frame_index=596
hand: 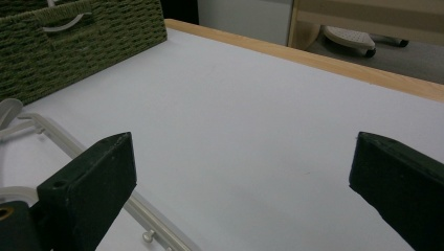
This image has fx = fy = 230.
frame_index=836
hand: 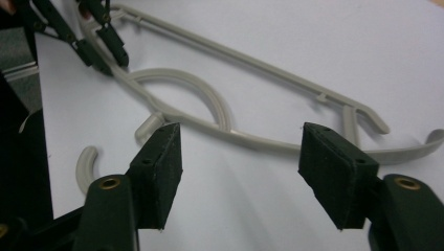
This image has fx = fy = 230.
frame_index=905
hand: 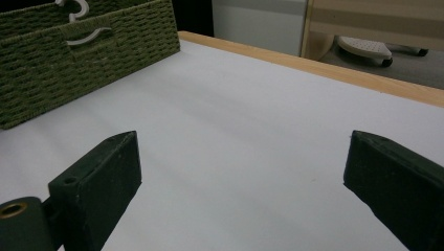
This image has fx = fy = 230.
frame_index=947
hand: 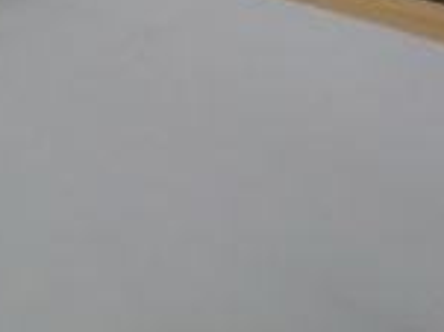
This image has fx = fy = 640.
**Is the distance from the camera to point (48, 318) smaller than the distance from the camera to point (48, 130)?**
yes

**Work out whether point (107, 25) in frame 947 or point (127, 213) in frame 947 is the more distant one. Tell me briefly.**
The farther one is point (107, 25) in frame 947.

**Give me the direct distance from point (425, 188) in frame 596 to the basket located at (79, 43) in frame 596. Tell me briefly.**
Roughly 0.473 m in a straight line.

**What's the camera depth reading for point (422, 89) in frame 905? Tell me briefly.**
I'd say 0.379 m.

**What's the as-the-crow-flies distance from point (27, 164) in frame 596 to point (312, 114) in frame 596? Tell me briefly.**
approx 0.371 m

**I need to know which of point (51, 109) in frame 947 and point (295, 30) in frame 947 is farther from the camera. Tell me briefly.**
Point (295, 30) in frame 947, I'd say.

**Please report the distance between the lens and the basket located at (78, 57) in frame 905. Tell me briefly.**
Looks like 0.397 m.

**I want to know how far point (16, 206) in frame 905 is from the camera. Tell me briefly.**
It's 0.058 m away.

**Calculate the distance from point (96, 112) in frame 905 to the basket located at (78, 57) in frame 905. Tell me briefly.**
I get 0.106 m.

